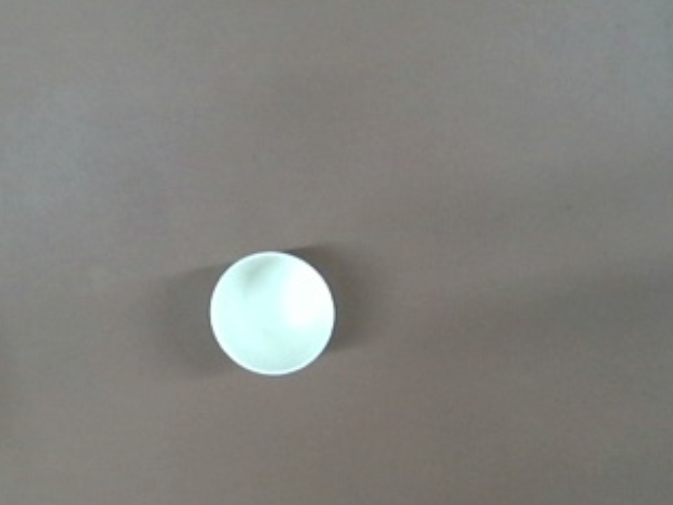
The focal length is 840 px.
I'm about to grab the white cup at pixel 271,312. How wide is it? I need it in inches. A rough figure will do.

roughly 3 in

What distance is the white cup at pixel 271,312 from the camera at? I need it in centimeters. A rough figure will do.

roughly 59 cm

